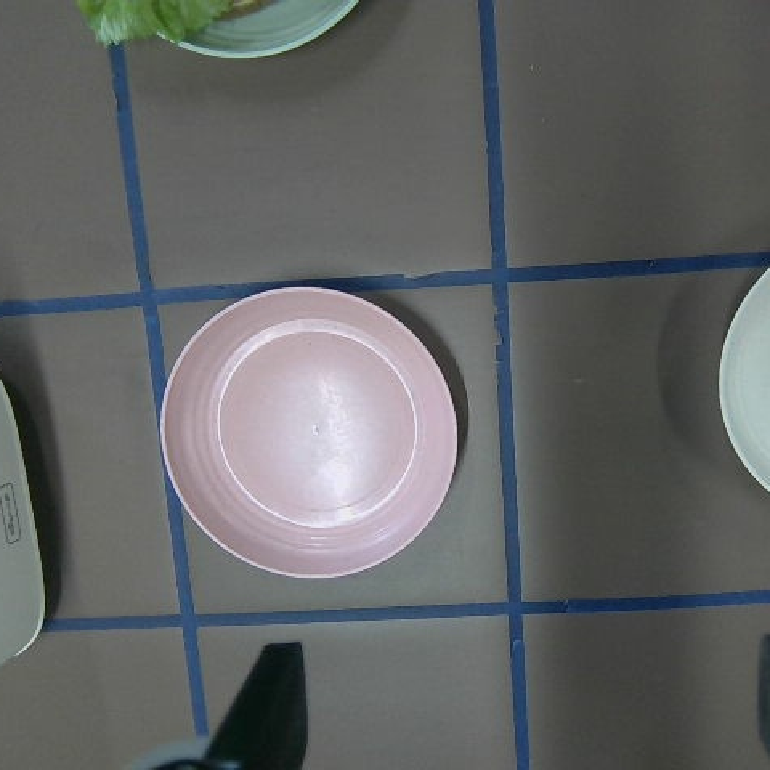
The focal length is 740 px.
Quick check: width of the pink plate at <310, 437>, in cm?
20.2 centimetres

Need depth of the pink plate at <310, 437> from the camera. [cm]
52.7 centimetres

